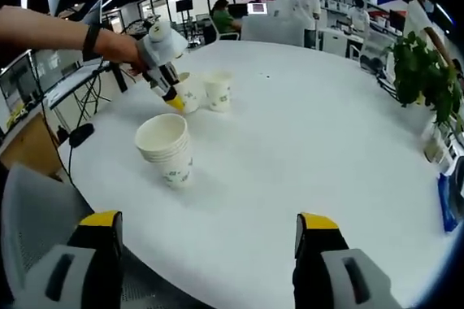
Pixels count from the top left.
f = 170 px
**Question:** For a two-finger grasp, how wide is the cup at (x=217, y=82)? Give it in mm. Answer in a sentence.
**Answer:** The cup at (x=217, y=82) has a width of 53 mm.

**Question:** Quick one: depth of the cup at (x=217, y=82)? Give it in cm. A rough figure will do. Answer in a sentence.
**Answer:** From the viewpoint of this photo, the cup at (x=217, y=82) is 36 cm away.

